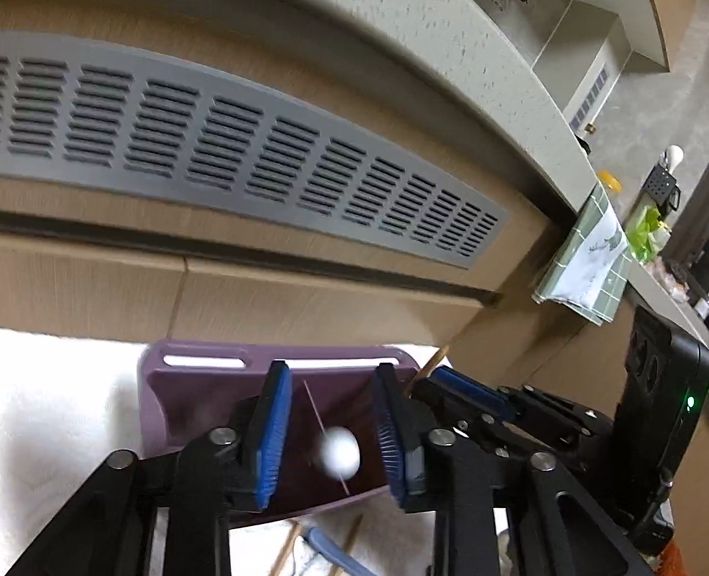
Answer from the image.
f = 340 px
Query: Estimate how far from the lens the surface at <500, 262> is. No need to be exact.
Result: About 402 mm from the camera.
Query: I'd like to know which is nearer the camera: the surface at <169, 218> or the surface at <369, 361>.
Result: The closer one is the surface at <169, 218>.
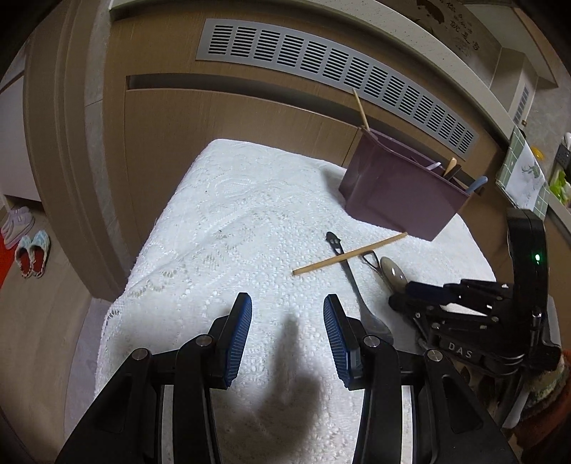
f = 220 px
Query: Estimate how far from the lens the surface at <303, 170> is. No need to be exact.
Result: About 332 mm from the camera.
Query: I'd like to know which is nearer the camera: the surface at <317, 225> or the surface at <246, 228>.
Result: The closer one is the surface at <246, 228>.
